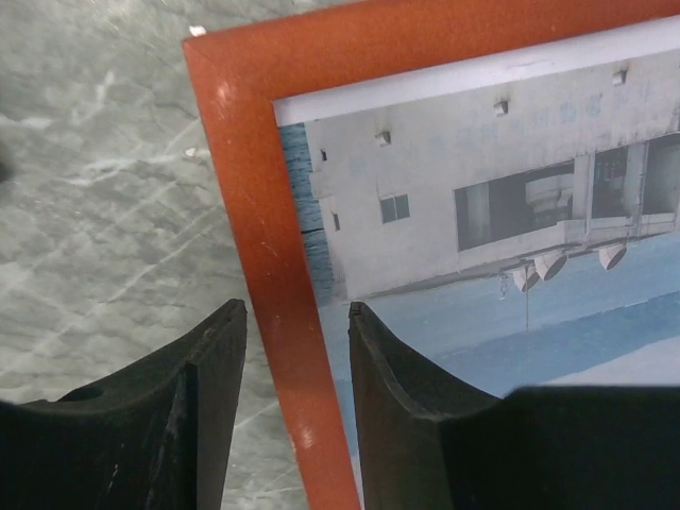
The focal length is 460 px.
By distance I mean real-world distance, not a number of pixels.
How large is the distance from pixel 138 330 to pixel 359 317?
8.7cm

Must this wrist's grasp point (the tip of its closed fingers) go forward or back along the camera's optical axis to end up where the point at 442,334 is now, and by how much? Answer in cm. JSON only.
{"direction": "forward", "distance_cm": 3.2}

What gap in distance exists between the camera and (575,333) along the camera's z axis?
19.3 centimetres

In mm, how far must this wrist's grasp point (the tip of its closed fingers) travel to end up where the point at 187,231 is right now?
46

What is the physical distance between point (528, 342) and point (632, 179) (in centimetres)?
7.2

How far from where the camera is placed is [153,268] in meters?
0.156

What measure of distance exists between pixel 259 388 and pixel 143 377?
0.343 feet

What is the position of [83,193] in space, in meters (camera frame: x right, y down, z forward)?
(-0.082, -0.020, 0.143)

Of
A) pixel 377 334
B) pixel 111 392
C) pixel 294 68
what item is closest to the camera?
pixel 111 392

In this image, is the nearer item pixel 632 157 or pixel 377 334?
pixel 377 334

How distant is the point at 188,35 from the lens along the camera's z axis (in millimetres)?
133

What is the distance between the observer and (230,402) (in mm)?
118

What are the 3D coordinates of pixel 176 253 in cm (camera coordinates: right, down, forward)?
(-5.6, -0.1, 15.6)

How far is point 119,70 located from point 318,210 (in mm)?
74

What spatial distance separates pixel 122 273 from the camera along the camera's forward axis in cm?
15.4

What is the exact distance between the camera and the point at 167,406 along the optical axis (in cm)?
6.9

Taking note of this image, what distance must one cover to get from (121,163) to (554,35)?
14.3 centimetres

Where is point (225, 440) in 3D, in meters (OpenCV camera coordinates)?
(-0.029, 0.046, 0.113)

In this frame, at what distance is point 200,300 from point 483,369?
0.116 metres

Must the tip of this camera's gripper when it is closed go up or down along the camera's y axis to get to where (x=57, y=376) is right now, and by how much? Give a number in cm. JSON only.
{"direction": "down", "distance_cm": 2.7}

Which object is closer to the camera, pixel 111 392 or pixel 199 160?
pixel 111 392

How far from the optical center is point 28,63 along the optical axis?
12.7cm

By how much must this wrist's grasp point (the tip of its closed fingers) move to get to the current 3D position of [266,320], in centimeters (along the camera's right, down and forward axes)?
(-1.1, 0.5, 1.1)

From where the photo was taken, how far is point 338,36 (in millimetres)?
137

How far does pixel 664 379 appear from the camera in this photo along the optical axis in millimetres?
210

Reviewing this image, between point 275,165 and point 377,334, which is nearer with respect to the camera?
point 377,334

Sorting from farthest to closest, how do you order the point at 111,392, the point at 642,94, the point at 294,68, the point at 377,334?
the point at 642,94
the point at 294,68
the point at 377,334
the point at 111,392
